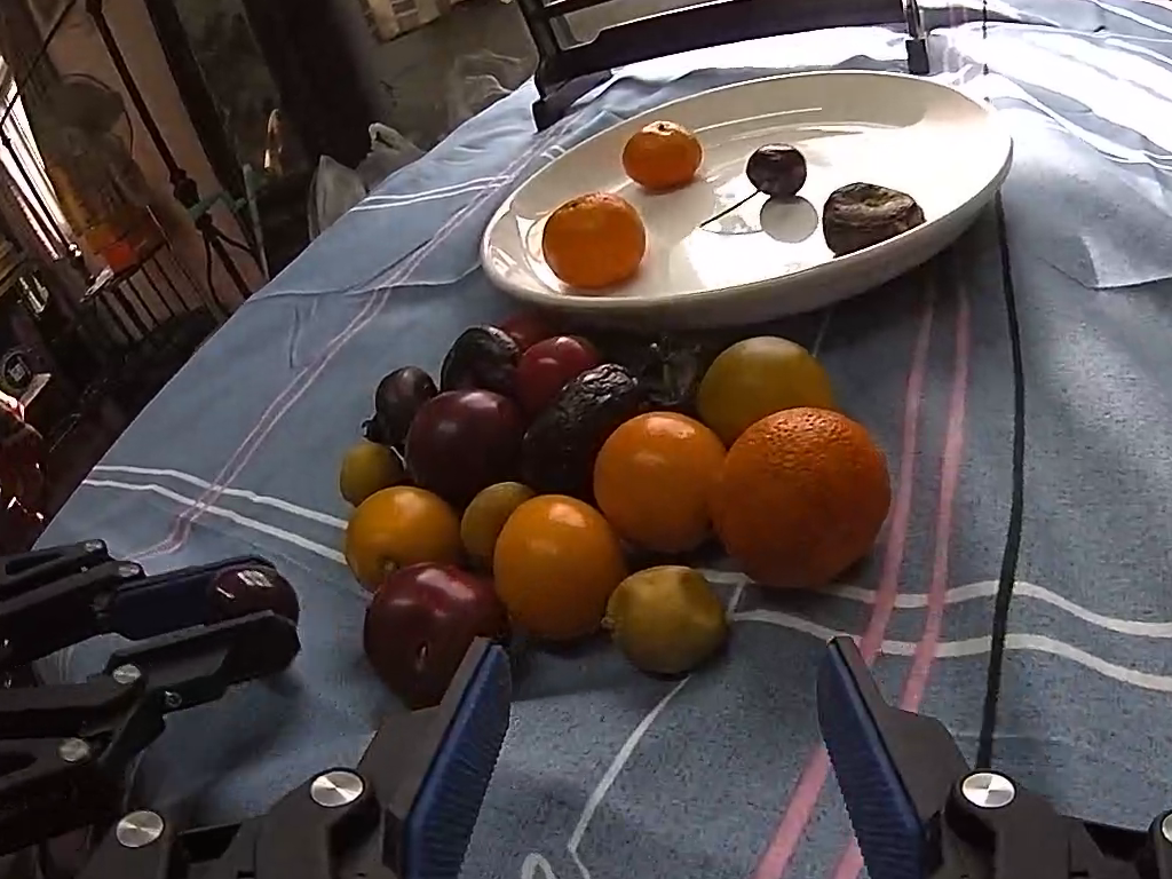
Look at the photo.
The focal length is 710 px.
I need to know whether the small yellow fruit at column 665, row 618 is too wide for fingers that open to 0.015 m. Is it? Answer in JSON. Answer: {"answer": true}
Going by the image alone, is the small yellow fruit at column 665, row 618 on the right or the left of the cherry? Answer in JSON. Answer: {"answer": "right"}
